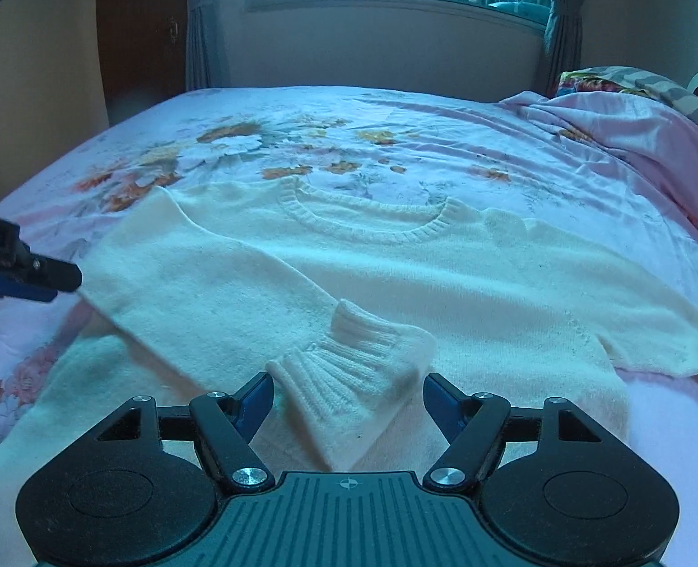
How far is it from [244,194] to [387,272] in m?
0.181

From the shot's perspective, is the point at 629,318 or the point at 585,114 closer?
the point at 629,318

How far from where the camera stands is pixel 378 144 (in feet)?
1.564

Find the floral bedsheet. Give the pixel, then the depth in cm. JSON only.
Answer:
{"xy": [394, 130], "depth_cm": 53.9}

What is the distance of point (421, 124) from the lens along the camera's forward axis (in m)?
0.580

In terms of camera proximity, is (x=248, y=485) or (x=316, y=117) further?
(x=316, y=117)

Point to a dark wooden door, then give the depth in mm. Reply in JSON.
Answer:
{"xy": [141, 45], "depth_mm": 1480}

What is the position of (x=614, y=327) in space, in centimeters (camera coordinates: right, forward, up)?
(21.1, 20.4, -3.2)

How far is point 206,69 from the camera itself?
4.844 feet

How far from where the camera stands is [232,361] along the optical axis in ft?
0.512

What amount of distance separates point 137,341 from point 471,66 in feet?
5.993

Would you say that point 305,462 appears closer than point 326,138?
Yes

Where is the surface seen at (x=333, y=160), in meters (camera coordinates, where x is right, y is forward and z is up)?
(-0.020, 0.413, 0.157)

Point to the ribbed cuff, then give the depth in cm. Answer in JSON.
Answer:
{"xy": [349, 360], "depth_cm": 15.3}

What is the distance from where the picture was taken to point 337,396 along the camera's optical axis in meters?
0.139

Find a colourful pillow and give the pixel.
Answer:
[620,78]

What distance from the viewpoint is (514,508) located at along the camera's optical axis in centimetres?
4.3

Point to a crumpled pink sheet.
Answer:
[620,121]

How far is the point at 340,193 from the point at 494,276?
0.565ft

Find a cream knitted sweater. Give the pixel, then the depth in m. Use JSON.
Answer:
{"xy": [439, 275], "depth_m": 0.238}

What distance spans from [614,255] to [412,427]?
30.6 centimetres

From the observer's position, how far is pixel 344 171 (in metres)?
0.386

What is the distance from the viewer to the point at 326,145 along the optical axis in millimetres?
467
